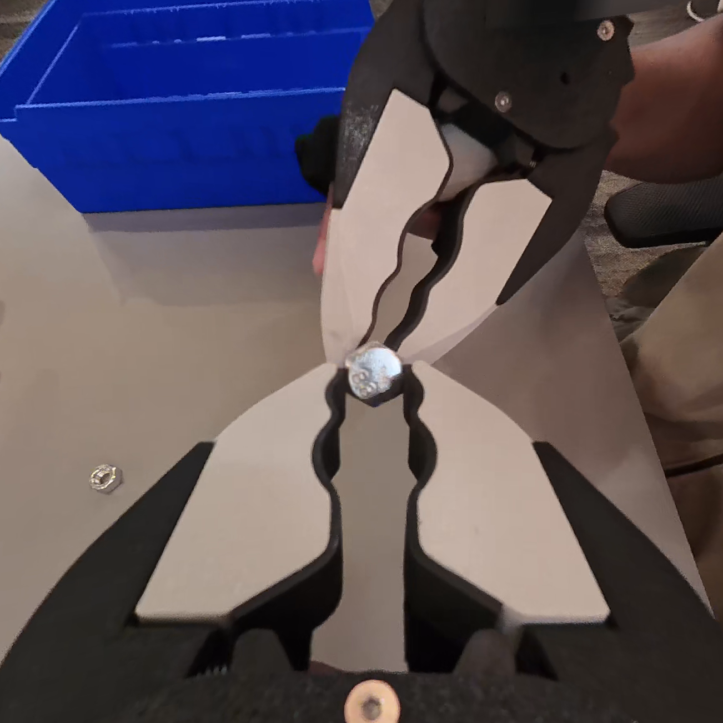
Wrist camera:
1. closer one? the loose nut @ (106, 478) / the grey table @ (135, 328)
The loose nut.
2. closer one? point (696, 557) / the blue bin @ (192, 98)
Point (696, 557).
3. closer one? point (157, 395) / point (299, 43)
Point (157, 395).
4. Camera-to-point (103, 331) range, in millimeters?
367 mm.
5. Please tell me the depth of point (31, 337) as seen from the camera. (in millimeters)
370 mm.
6. How far off is point (10, 369) from whoever took this picture, in millimeters?
354 mm.
7. Between the blue bin @ (192, 98) and the loose nut @ (106, 478), what's the distance, in millimeters?
271 mm.
8. distance from camera to point (20, 71), in millimeters?
407 mm.
